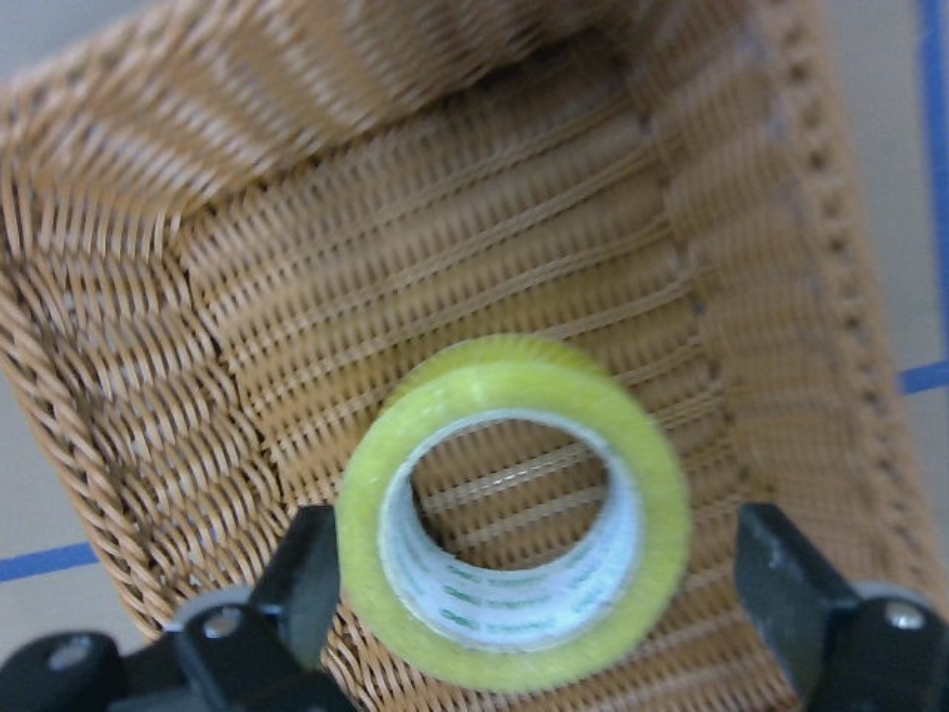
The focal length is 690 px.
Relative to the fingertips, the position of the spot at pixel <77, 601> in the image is lower.
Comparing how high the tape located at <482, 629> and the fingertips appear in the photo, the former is lower.
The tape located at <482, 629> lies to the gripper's left.
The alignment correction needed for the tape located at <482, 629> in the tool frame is 1.4 cm to the left and 7.4 cm down.
